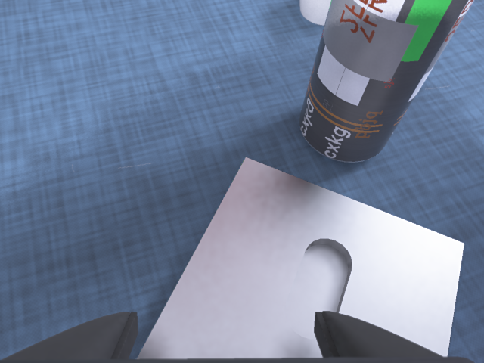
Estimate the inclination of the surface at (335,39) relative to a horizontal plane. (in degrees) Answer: 90°.
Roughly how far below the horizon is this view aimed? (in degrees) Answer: 58°.
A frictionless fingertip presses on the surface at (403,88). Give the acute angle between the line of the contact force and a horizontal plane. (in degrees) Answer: 0°.
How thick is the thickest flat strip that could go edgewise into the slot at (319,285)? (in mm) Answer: 23 mm.
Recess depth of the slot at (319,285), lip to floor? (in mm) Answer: 7 mm.
